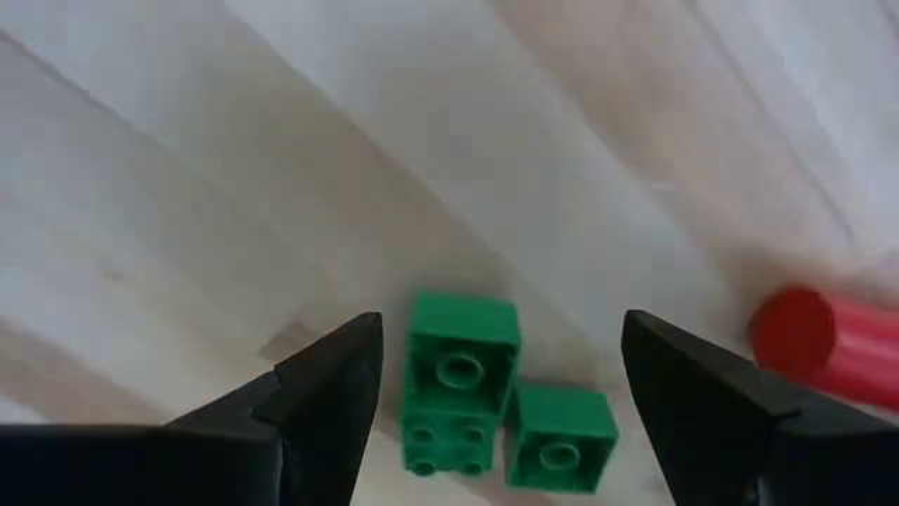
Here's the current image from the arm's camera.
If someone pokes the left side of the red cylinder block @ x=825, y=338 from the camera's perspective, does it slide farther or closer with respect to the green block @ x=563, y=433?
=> farther
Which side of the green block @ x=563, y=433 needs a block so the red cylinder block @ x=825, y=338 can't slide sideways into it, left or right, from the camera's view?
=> right
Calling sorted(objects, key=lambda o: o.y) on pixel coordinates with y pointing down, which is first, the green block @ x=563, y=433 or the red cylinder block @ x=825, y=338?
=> the red cylinder block
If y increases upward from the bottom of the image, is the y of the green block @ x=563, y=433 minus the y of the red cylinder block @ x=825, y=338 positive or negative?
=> negative
